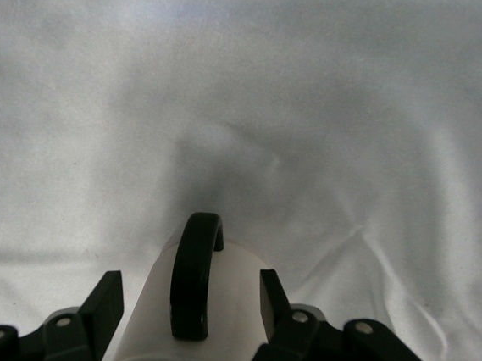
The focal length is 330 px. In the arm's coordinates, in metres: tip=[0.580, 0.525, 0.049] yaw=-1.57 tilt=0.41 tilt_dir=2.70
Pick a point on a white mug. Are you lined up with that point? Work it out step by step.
White mug: at (194, 313)
Where the gripper would land: (191, 281)
Error right in the picture ~ 0.010 m
Error up in the picture ~ 0.018 m, after correcting for the viewing angle (in raw pixels, the point is below the landing spot)
Picture right, in the arm's axes = (cos(yaw), sin(yaw)) = (cos(-1.57), sin(-1.57)) = (0.001, -1.000)
Picture up, in the arm's axes = (-sin(yaw), cos(yaw)) = (1.000, 0.001)
Move = error right * picture right + error up * picture up = 0.010 * (0.001, -1.000) + 0.018 * (1.000, 0.001) = (0.018, -0.010) m
Target = tip + move = (0.580, 0.525) + (0.018, -0.010) = (0.598, 0.515) m
Distance to move = sqrt(0.018**2 + (-0.010)**2) = 0.021 m
Lined up (within 0.02 m)? 0.021 >= 0.02, so no
